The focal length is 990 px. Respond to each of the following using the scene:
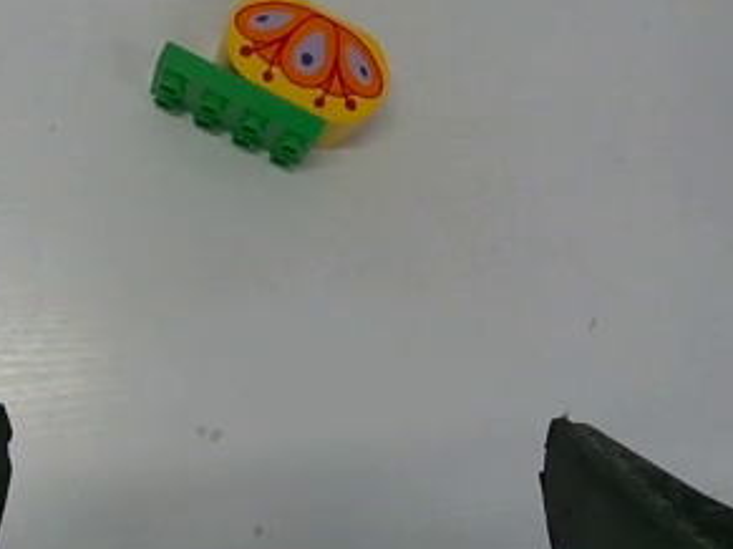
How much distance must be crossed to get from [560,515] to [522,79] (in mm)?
310

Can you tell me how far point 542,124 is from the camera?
1.387 feet

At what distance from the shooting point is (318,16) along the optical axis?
367mm

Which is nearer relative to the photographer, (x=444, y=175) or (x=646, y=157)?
(x=444, y=175)

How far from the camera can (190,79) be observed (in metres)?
0.35

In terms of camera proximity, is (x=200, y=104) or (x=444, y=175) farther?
(x=444, y=175)

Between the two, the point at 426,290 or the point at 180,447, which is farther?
the point at 426,290

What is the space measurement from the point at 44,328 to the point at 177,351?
4.9 cm

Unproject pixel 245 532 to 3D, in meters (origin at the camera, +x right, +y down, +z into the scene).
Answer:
(-0.045, 0.095, 0.360)

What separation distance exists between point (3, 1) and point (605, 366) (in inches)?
10.87

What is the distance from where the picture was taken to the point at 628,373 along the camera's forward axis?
41.6 centimetres

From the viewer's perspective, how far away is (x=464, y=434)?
391 millimetres

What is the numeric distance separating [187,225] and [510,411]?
0.15m

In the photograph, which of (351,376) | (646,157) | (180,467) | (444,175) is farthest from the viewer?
(646,157)

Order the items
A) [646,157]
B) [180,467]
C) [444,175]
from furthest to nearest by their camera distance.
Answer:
1. [646,157]
2. [444,175]
3. [180,467]

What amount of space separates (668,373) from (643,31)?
0.15m

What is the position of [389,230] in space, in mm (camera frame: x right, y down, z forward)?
(9, -17, 395)

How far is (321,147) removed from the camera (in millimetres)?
390

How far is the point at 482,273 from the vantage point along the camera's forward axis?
0.40 m

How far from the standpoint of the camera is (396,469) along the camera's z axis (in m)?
0.38

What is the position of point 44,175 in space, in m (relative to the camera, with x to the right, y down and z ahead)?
(-0.118, -0.036, 0.358)

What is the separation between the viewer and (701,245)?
1.432 ft
